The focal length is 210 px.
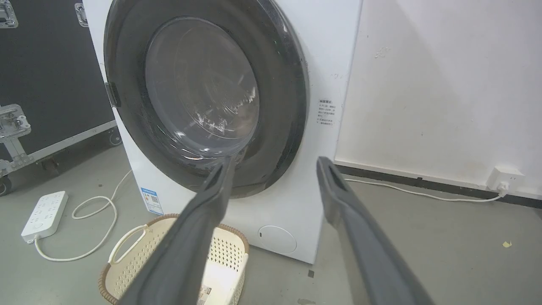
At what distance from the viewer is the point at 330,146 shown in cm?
40.7

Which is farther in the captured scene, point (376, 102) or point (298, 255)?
point (376, 102)

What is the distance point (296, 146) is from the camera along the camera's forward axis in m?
0.378

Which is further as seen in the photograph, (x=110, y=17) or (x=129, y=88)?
(x=129, y=88)

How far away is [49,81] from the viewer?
861 millimetres

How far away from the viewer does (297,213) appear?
51.8 cm

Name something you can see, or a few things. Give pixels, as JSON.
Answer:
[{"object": "socket", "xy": [504, 178]}]

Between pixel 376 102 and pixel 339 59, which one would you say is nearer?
pixel 339 59

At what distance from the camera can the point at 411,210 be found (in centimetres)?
81.6

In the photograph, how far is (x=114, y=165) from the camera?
3.608ft

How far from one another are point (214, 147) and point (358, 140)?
2.213 ft

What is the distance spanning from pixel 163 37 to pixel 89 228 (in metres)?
0.737

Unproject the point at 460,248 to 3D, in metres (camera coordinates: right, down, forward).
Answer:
(0.638, 0.322, 0.657)

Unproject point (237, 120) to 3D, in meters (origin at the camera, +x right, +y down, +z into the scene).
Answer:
(-0.076, -0.074, 0.494)

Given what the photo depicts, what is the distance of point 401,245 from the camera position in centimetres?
67.2

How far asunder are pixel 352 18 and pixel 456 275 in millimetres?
763

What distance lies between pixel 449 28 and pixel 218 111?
80.8cm

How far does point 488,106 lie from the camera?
71.6cm
